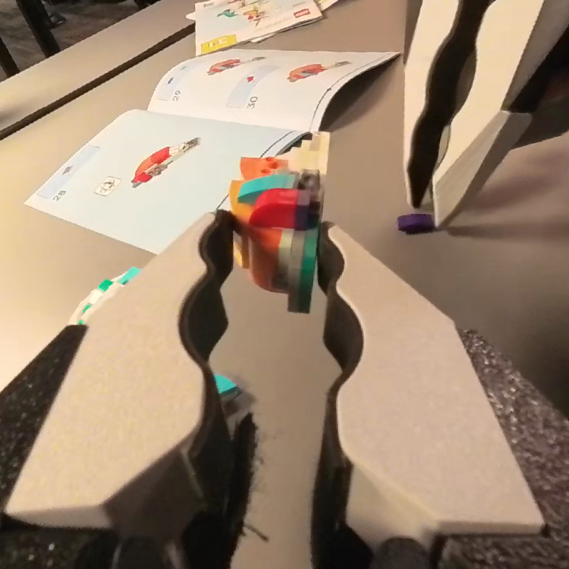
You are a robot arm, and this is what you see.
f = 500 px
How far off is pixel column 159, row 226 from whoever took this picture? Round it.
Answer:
approximately 12in
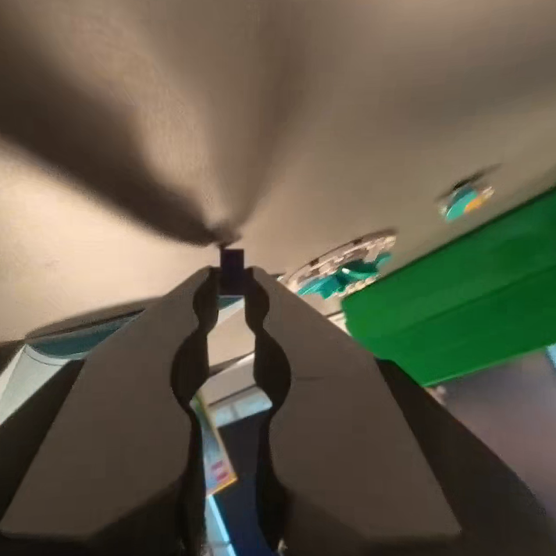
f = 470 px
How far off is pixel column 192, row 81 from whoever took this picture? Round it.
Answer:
approximately 3in
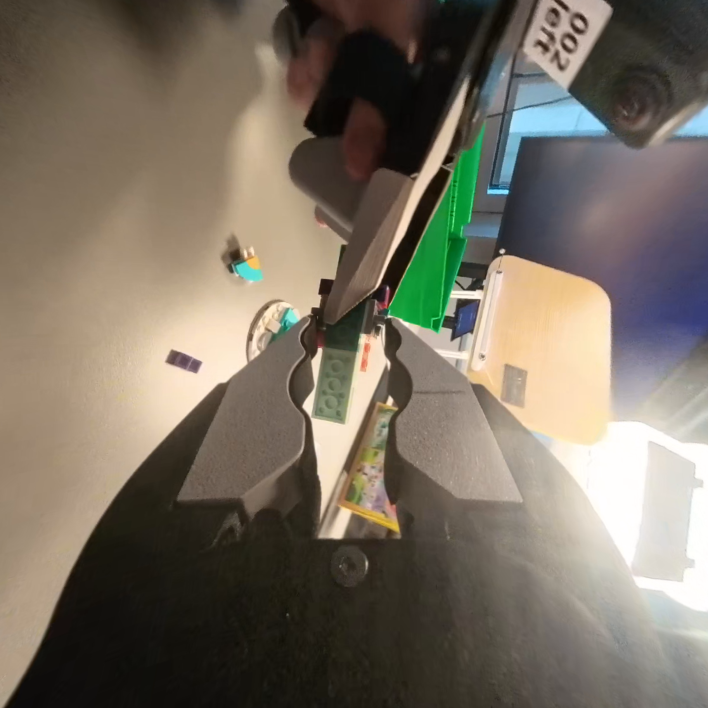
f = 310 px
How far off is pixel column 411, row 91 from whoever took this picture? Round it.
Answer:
approximately 4in
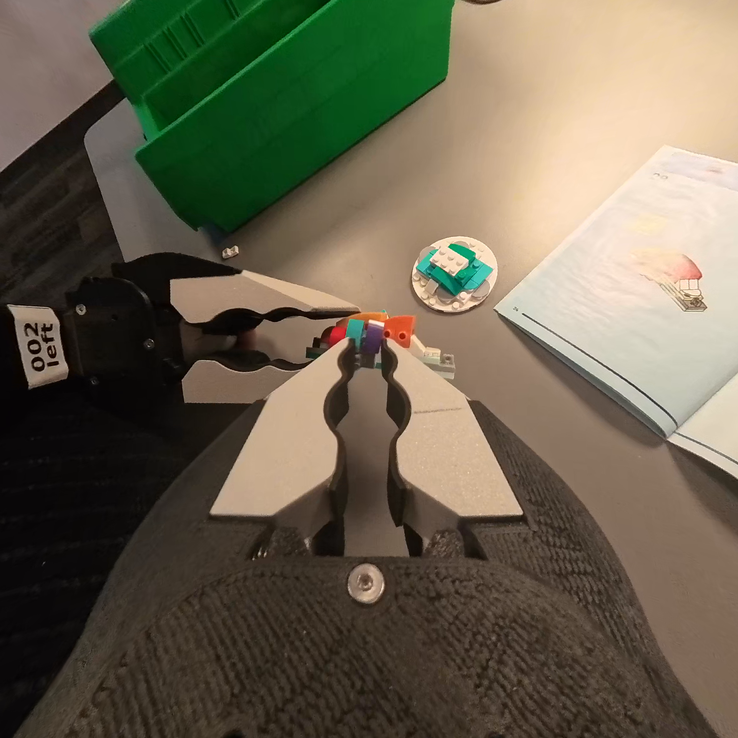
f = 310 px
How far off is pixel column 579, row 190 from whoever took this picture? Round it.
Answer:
approximately 9in
